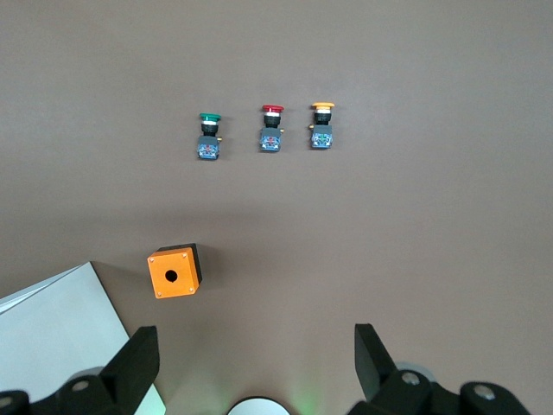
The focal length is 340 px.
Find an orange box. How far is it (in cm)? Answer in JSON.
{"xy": [175, 272], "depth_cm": 59.4}
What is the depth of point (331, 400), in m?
0.702
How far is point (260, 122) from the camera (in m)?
0.601
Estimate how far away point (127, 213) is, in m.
0.631
